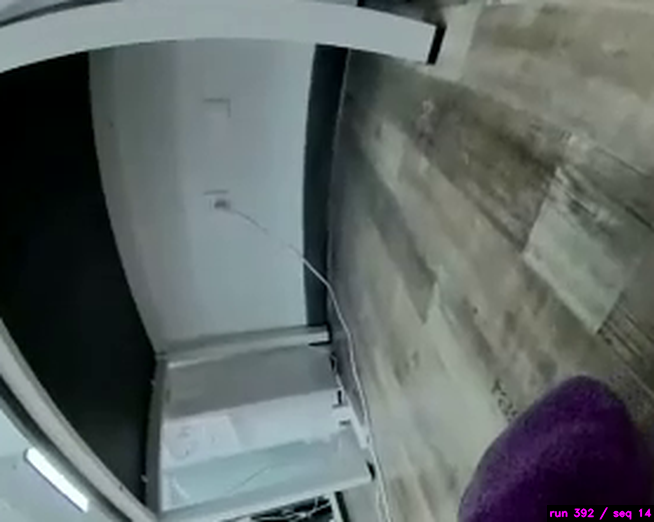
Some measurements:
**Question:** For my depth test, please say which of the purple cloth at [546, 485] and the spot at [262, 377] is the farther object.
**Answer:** spot at [262, 377]

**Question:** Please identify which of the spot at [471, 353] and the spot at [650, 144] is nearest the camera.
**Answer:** spot at [650, 144]

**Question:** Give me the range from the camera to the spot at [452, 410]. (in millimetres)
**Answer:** 399

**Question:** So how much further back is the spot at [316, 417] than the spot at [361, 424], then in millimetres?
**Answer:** 466

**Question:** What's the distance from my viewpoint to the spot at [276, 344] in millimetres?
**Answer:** 1589

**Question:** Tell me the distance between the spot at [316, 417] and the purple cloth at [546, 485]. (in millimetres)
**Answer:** 1505

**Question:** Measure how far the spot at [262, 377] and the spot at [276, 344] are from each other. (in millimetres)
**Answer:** 165

